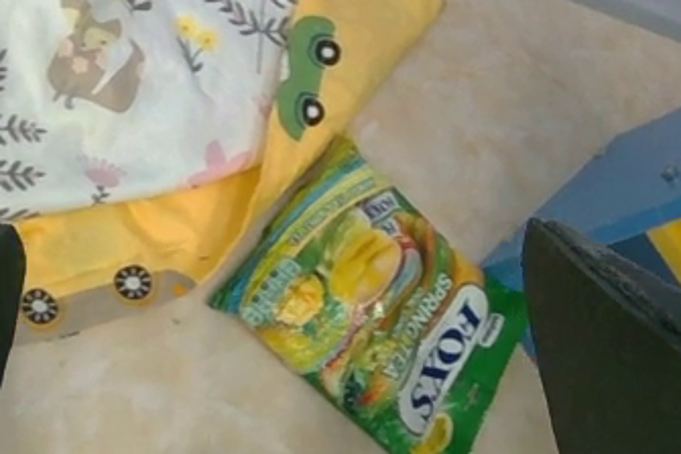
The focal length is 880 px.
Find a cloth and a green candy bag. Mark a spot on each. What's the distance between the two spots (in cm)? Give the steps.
Cloth: pixel (108, 106), depth ≈ 45.3 cm
Green candy bag: pixel (379, 312), depth ≈ 48.4 cm
Difference in the image plane ≈ 18.2 cm
Depth difference = 48.4 − 45.3 = 3.1 cm
Distance = √(difference in the image plane² + depth difference²) = √(18.2² + 3.1²) = 18.5 cm
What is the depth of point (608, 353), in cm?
11.1
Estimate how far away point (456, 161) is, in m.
0.591
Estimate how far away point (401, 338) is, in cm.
49.0
